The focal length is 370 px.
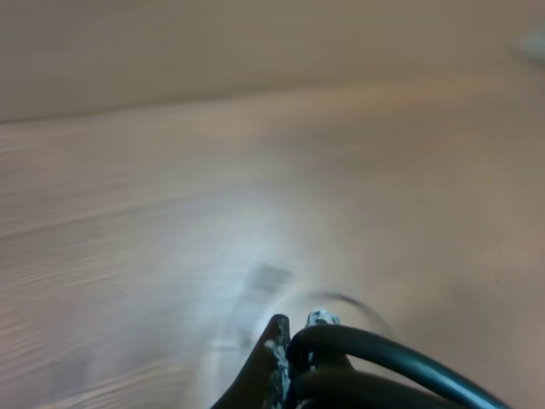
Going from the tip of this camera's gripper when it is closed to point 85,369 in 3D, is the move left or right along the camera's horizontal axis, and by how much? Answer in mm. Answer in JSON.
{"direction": "left", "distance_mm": 228}

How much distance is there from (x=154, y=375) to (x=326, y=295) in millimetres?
248

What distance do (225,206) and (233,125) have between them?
5.66 inches

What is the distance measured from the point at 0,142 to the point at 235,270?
14.49 inches

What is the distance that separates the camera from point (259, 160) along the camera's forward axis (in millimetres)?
603

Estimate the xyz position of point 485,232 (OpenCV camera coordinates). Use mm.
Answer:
(386, 50, 635)

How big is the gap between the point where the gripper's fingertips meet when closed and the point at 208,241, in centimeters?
45.6

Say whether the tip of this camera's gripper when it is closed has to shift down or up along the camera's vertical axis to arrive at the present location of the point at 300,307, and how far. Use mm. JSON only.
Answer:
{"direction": "down", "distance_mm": 113}

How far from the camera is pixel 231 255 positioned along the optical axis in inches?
21.18

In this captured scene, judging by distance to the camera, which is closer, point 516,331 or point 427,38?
point 516,331

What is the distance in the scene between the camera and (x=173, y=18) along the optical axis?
18.37 inches

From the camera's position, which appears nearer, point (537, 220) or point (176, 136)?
point (176, 136)

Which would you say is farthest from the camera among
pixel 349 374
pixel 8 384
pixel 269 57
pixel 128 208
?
pixel 269 57

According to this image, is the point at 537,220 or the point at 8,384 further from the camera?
the point at 537,220

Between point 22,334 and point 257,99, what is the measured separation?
1.540ft

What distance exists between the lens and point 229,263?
0.533 m

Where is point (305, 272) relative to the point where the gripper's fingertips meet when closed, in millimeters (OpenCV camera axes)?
(43, 67, 454)

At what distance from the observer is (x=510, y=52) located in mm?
749

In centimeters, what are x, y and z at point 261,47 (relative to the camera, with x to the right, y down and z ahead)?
(-1.5, -23.3, 54.8)

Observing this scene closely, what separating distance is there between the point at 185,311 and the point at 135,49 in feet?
1.148

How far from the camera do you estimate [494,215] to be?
653 mm

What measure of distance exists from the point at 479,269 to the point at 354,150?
0.980ft

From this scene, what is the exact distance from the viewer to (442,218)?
62.7 cm

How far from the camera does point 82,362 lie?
458 mm

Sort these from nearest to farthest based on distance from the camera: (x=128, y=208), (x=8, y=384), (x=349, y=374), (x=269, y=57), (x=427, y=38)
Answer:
(x=349, y=374) < (x=8, y=384) < (x=128, y=208) < (x=269, y=57) < (x=427, y=38)

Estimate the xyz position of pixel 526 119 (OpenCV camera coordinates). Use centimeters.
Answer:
(56.1, -18.8, 76.4)

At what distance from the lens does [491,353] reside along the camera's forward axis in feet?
1.812
